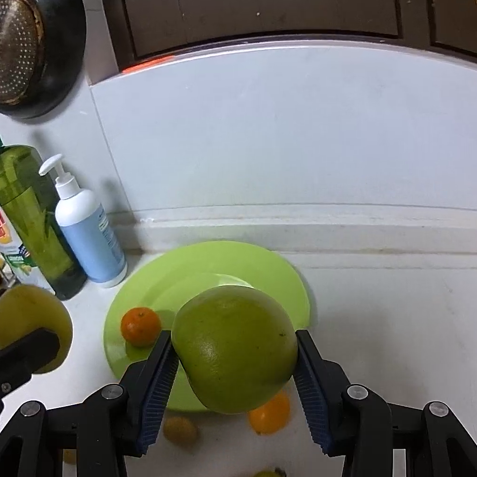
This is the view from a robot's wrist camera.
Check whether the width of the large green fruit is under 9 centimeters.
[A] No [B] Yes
[B]
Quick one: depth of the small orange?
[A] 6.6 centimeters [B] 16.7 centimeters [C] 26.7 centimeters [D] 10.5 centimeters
[C]
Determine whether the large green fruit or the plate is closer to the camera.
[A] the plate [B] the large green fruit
[B]
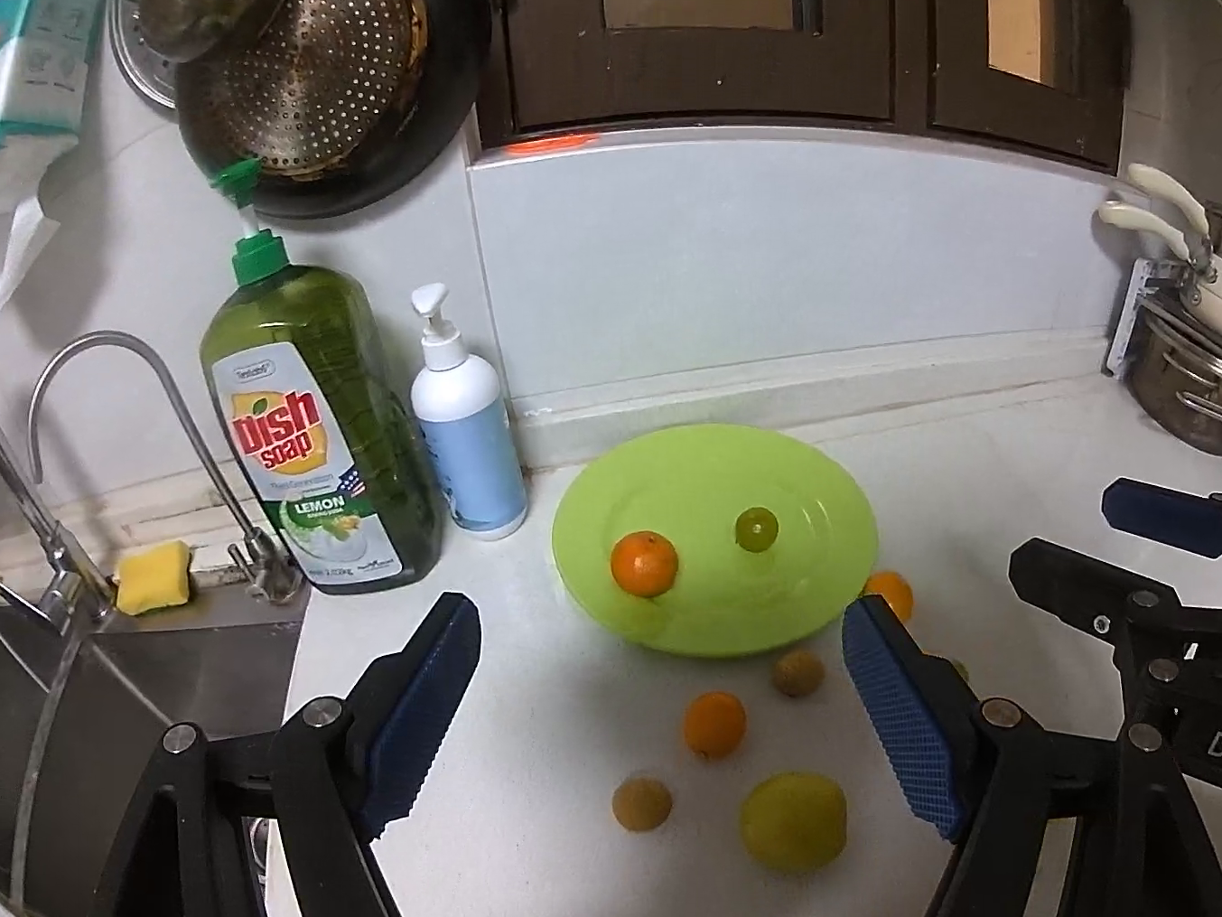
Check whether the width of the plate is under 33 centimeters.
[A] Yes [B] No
[A]
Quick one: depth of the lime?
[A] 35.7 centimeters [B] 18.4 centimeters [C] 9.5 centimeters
[A]
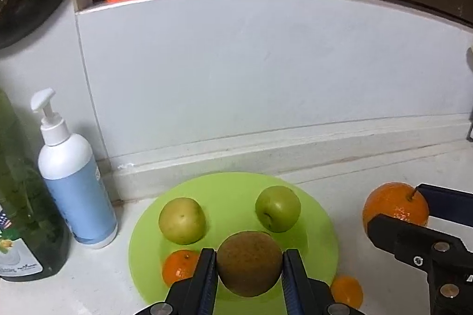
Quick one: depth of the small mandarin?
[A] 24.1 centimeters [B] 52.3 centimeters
[A]
